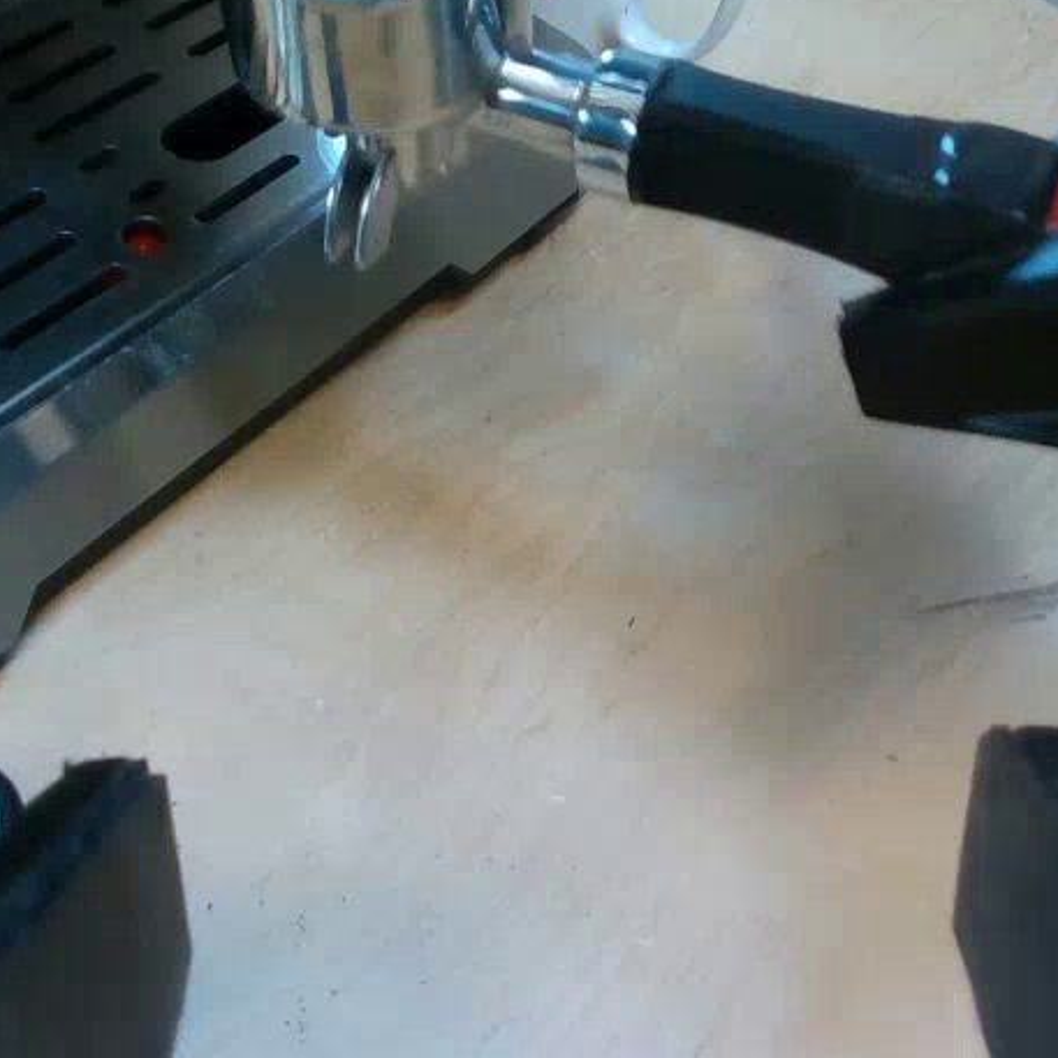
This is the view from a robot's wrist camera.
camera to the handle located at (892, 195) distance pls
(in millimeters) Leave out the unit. 232
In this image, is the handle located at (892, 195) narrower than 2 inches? yes
